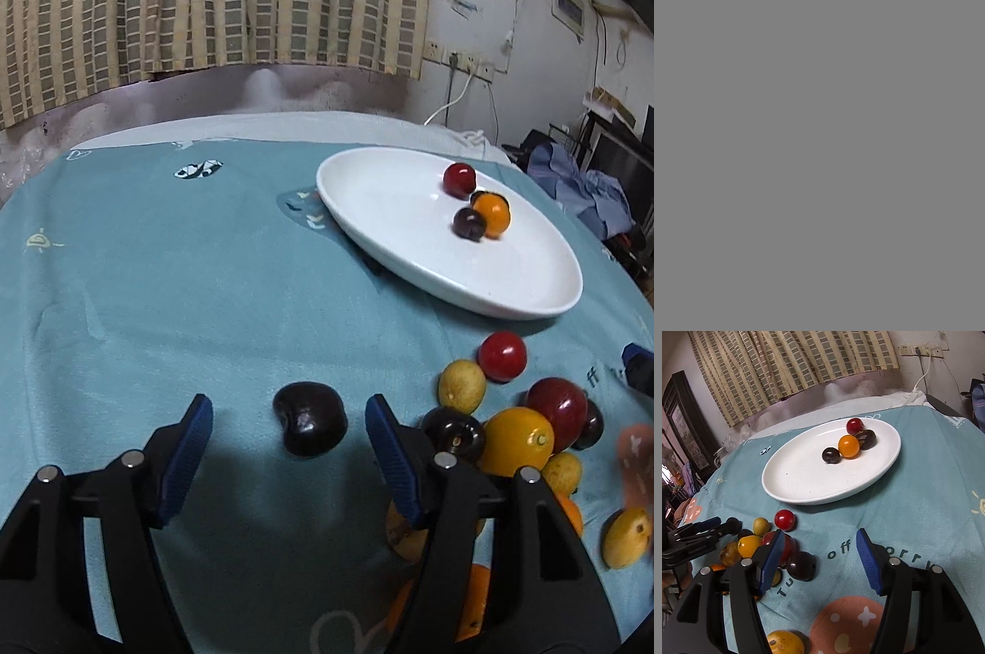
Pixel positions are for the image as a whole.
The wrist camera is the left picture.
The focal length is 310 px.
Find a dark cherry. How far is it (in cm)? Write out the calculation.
Location: (311, 425)
Opposite edges: (281, 426), (344, 408)
Size in the image = √((344 - 281)² + (426 - 408)²) = 66 px
Physical size ≈ 2.6 cm
Depth = focal length · physical size / size in the image = 310 · 2.6 / 66 = 12.2 cm
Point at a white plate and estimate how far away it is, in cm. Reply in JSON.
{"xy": [388, 216], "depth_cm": 24.6}
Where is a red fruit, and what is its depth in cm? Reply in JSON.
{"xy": [459, 179], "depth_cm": 26.7}
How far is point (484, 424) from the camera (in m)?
0.13
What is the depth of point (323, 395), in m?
0.12
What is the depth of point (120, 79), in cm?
59.9
